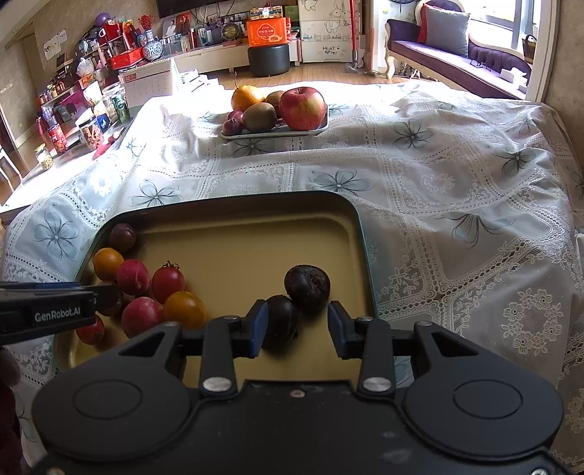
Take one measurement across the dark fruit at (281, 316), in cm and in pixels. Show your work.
Real size: about 4.2 cm
Edges: (278, 349), (283, 295)
Size in the image = sqrt((283 - 278)^2 + (349 - 295)^2) = 54 px
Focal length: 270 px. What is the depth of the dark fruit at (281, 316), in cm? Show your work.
Distance = focal length * real size / size in the image = 270 * 4.2 / 54 = 21.0 cm
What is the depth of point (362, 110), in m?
0.455
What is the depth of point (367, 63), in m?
2.210
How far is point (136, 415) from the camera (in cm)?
4.0
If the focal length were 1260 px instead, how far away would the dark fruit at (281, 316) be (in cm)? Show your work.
Distance = focal length * real size / size in the image = 1260 * 4.2 / 54 = 98.0 cm
